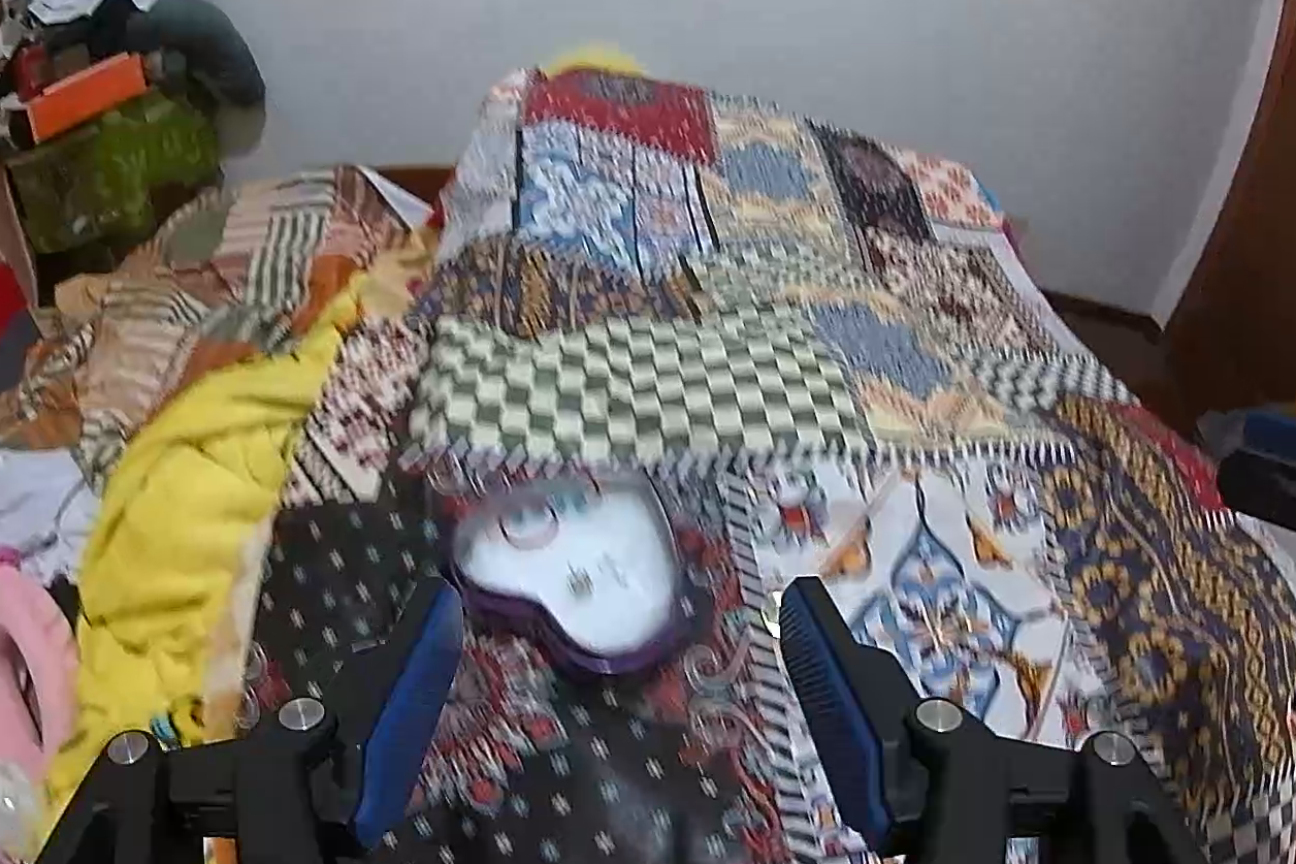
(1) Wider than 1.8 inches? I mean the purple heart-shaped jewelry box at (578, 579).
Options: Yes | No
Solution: Yes
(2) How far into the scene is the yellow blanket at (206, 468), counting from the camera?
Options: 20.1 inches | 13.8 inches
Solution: 13.8 inches
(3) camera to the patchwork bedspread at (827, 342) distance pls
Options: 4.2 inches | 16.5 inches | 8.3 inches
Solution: 16.5 inches
